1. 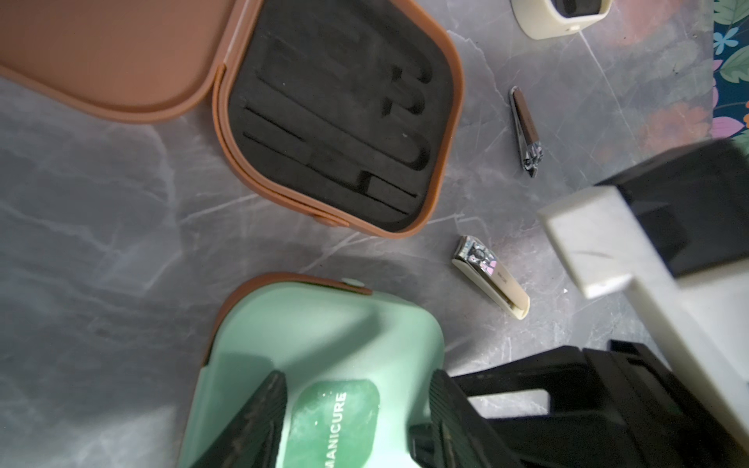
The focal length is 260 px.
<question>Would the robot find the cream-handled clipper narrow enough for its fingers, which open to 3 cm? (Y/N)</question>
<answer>Y</answer>
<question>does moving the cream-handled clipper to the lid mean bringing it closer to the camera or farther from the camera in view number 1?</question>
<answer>closer</answer>
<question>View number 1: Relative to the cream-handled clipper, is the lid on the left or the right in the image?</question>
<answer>left</answer>
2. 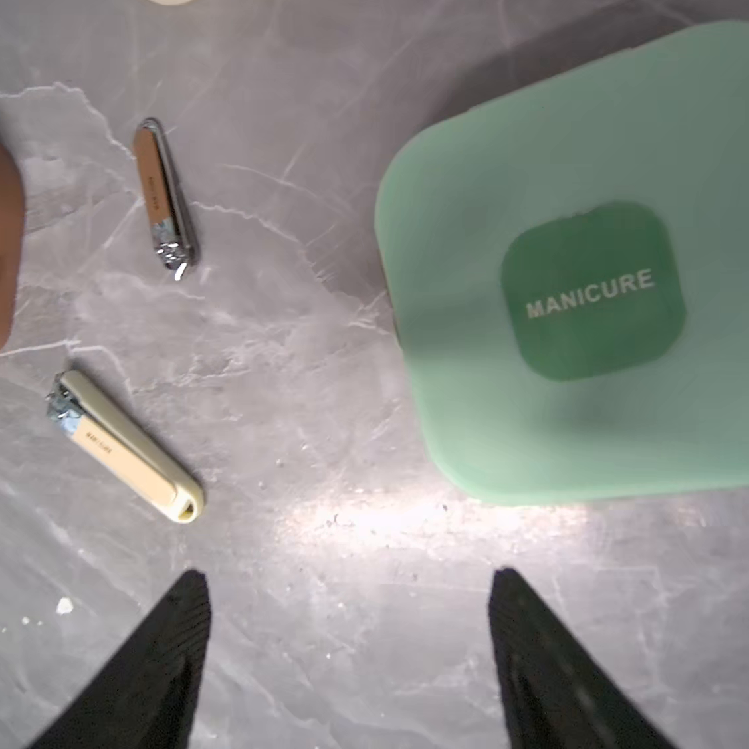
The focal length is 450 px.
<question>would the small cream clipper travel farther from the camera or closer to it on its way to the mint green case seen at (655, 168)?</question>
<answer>closer</answer>
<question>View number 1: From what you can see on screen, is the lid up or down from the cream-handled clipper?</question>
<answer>up</answer>
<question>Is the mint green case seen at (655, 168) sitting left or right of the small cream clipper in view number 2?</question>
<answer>right</answer>
